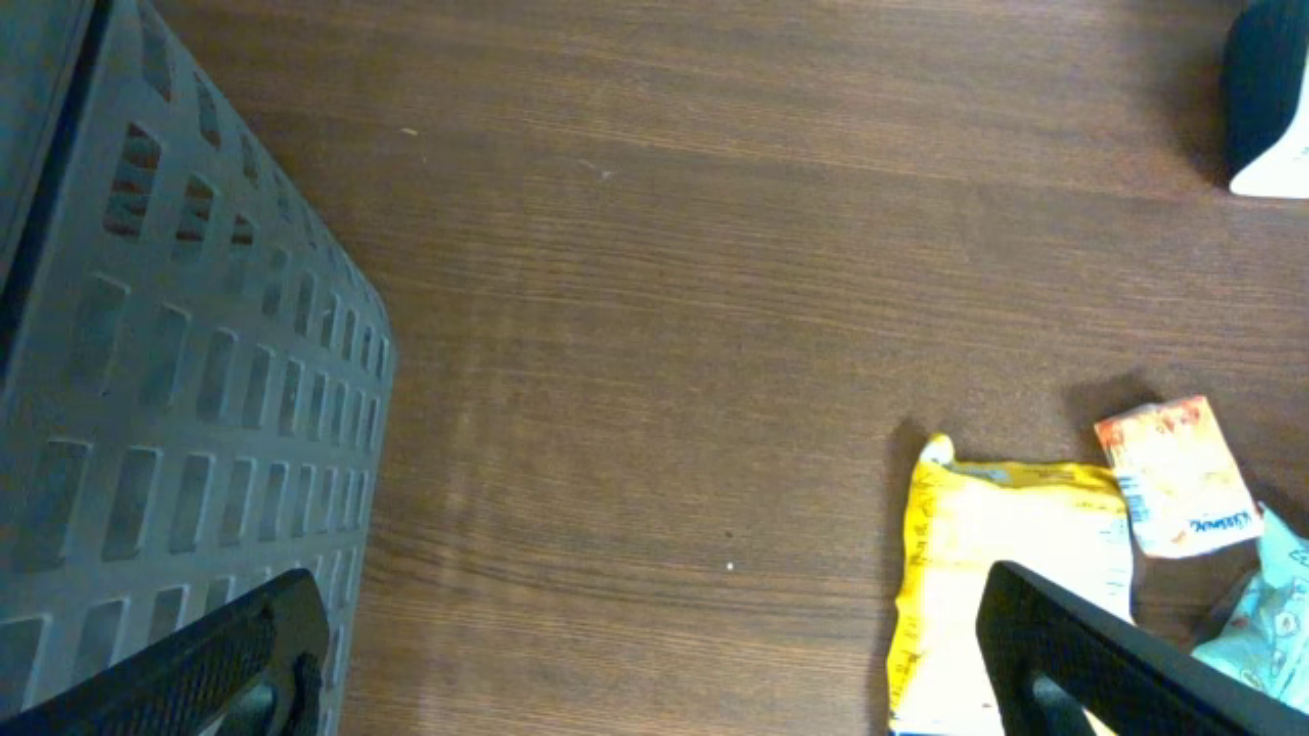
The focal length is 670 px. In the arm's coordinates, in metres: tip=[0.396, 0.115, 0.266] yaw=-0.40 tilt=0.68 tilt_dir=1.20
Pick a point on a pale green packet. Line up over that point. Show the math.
Pale green packet: pixel (1256, 653)
Going straight down, the gripper lands at: (664, 544)
Error right in the image ≈ 0.293 m
Error up in the image ≈ -0.050 m
Image right, in the arm's axes = (cos(yaw), sin(yaw)) = (cos(-0.40), sin(-0.40)) = (0.921, -0.389)
Image up, in the arm's axes = (-sin(yaw), cos(yaw)) = (0.389, 0.921)
Move = error right × image right + error up × image up = 0.293 × (0.921, -0.389) + (-0.050) × (0.389, 0.921) = (0.250, -0.160) m
Goal = tip + move = (0.396, 0.115) + (0.250, -0.160) = (0.646, -0.045) m
Distance to move = √(0.250² + (-0.160)²) = 0.297 m
Lined up already (within 0.02 m)? 0.297 ≥ 0.02, so no
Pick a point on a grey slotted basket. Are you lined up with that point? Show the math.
Grey slotted basket: pixel (201, 356)
Going straight down, the gripper lands at: (664, 544)
Error right in the image ≈ -0.133 m
Error up in the image ≈ 0.056 m
Image right, in the arm's axes = (cos(yaw), sin(yaw)) = (cos(-0.40), sin(-0.40)) = (0.921, -0.389)
Image up, in the arm's axes = (-sin(yaw), cos(yaw)) = (0.389, 0.921)
Move = error right × image right + error up × image up = -0.133 × (0.921, -0.389) + 0.056 × (0.389, 0.921) = (-0.101, 0.103) m
Goal = tip + move = (0.396, 0.115) + (-0.101, 0.103) = (0.295, 0.218) m
Distance to move = √((-0.101)² + 0.103²) = 0.144 m
Lined up (within 0.02 m)? 0.144 ≥ 0.02, so no
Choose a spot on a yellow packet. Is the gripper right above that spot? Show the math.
Yellow packet: pixel (1033, 514)
Going straight down, the gripper lands at: (664, 544)
Error right in the image ≈ 0.192 m
Error up in the image ≈ 0.017 m
Image right, in the arm's axes = (cos(yaw), sin(yaw)) = (cos(-0.40), sin(-0.40)) = (0.921, -0.389)
Image up, in the arm's axes = (-sin(yaw), cos(yaw)) = (0.389, 0.921)
Move = error right × image right + error up × image up = 0.192 × (0.921, -0.389) + 0.017 × (0.389, 0.921) = (0.183, -0.059) m
Goal = tip + move = (0.396, 0.115) + (0.183, -0.059) = (0.579, 0.056) m
Distance to move = √(0.183² + (-0.059)²) = 0.192 m
Lined up (within 0.02 m)? 0.192 ≥ 0.02, so no
